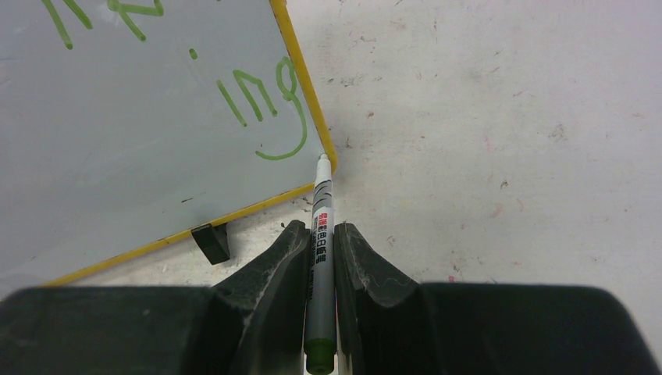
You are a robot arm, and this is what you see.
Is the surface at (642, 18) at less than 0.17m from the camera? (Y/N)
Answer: N
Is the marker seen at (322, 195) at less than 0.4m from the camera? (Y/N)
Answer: Y
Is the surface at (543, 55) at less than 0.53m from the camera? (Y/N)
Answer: Y
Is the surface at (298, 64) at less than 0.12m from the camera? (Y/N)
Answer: N
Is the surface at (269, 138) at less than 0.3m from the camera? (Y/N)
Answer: Y
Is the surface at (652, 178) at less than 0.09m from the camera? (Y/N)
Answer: N
